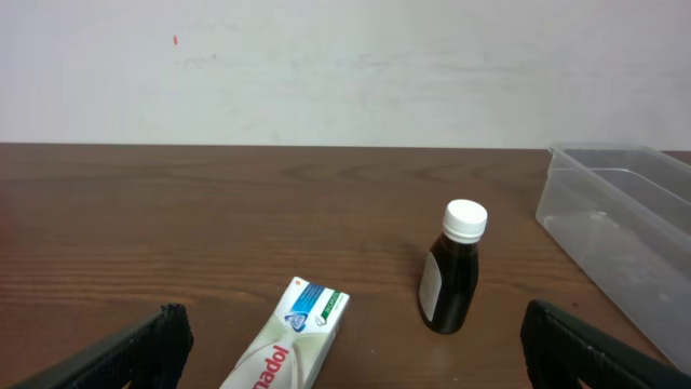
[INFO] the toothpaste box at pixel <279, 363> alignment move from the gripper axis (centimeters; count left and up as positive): (4.6, -13.1)
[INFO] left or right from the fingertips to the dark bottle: right
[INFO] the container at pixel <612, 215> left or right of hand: right
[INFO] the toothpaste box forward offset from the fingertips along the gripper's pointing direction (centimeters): 8.9
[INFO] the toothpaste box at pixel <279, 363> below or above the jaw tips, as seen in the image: below
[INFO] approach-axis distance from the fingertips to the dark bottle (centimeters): 14.2
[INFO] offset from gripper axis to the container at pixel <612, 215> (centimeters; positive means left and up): (-24.5, -8.7)
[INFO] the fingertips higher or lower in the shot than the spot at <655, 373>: higher
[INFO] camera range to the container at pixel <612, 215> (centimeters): 32.2
